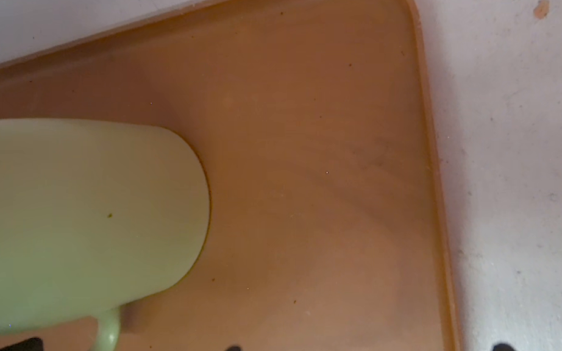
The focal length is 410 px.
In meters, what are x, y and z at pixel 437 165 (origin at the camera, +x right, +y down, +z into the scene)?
(0.067, -0.004, 0.167)

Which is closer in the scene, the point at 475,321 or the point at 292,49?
the point at 475,321

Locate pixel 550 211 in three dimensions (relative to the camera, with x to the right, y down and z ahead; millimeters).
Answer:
(109, 14, 149)

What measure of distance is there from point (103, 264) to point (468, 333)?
0.15 m

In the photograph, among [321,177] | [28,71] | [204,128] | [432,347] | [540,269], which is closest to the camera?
[540,269]

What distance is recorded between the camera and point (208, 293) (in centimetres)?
23.0

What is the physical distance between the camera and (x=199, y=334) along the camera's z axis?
0.23 meters

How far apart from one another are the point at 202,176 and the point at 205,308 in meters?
0.06

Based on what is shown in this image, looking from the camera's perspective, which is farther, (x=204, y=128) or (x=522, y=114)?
(x=204, y=128)

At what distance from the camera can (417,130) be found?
17.3 cm

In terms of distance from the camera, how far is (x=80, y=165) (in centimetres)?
18.6

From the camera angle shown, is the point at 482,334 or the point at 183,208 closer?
the point at 482,334

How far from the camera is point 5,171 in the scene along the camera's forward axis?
6.67 inches

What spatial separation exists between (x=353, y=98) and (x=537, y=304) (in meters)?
0.11

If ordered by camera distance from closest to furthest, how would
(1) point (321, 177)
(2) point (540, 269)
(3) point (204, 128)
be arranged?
(2) point (540, 269)
(1) point (321, 177)
(3) point (204, 128)

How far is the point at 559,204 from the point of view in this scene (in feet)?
0.48

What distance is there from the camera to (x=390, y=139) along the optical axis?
0.589 ft

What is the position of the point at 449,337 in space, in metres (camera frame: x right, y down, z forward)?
(0.072, 0.064, 0.168)

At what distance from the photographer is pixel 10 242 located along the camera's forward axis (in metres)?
0.17

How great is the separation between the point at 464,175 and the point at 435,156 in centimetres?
1.5

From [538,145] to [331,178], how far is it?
0.303ft

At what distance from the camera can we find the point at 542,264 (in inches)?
5.95

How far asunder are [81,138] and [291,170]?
0.294 ft
